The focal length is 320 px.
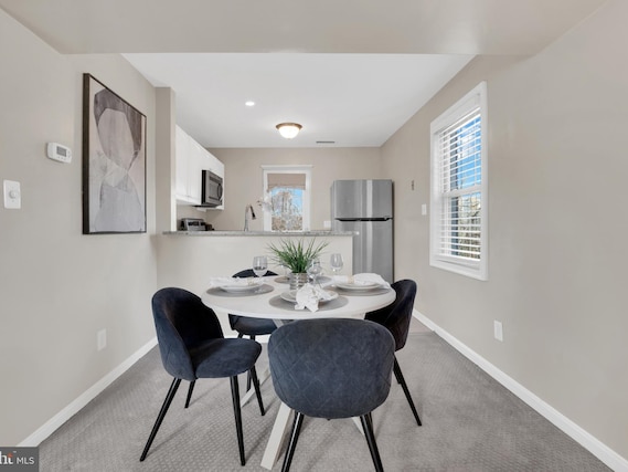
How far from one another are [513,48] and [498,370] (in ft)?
6.64

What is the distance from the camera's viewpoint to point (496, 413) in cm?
182

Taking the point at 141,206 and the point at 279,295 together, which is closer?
the point at 279,295

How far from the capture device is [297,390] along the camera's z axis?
3.84 ft

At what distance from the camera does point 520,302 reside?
201 centimetres

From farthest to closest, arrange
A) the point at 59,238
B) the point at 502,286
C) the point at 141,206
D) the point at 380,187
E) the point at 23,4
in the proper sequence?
the point at 380,187, the point at 141,206, the point at 502,286, the point at 59,238, the point at 23,4

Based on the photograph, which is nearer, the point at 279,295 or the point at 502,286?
the point at 279,295

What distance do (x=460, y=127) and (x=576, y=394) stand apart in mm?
2144

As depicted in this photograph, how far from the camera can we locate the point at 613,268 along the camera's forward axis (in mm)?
1423

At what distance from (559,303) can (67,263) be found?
2736 millimetres

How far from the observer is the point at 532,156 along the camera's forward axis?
6.24ft

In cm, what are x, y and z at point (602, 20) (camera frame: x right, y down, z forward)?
(130, -97, 144)

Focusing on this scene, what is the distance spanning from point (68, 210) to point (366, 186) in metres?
3.45

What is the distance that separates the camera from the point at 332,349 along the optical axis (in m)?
1.11

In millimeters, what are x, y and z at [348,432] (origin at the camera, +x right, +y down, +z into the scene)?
(177, 1017, 1655)

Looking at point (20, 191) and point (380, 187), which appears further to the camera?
point (380, 187)

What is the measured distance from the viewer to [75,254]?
6.20 feet

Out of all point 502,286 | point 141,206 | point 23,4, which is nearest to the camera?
point 23,4

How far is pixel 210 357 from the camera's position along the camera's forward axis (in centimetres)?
152

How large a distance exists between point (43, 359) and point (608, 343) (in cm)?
275

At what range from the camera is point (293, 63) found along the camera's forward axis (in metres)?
2.49

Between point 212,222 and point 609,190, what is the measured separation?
4834 mm

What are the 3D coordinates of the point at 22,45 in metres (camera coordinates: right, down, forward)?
(-1.36, -0.89, 1.50)
